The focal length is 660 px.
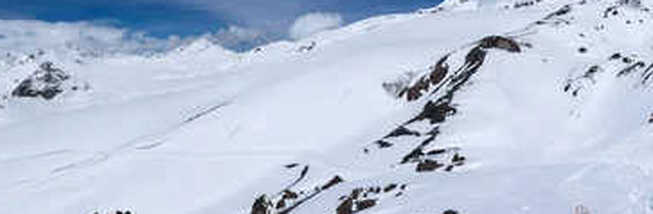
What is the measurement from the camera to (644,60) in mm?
74631

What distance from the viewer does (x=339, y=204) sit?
4543 centimetres

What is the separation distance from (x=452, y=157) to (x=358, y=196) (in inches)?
557

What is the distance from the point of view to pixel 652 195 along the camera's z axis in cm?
2182

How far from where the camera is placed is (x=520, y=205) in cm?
2839

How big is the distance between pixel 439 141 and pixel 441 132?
365 cm

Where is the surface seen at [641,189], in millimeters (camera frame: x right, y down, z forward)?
(11589, 3037, 25172)

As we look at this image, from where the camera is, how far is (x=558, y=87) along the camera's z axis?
7904 centimetres

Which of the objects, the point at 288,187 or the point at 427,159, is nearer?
the point at 427,159

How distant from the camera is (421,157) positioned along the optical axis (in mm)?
60376

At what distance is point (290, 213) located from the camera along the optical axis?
48.5 m

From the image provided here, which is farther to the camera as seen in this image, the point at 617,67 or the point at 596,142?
the point at 617,67

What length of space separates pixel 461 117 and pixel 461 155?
47.8 ft

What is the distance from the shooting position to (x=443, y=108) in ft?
248

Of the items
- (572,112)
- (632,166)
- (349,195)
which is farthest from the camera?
(572,112)

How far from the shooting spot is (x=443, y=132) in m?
67.0

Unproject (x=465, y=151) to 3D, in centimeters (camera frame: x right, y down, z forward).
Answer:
(1212, 393, 5894)

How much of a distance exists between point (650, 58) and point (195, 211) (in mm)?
54879

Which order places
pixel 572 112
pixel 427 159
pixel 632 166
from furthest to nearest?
pixel 572 112 → pixel 427 159 → pixel 632 166

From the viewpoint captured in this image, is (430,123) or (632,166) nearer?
(632,166)

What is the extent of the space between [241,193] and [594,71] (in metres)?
42.8

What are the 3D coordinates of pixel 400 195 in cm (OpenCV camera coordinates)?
(432, 521, 3953)

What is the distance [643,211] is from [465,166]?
25.5m
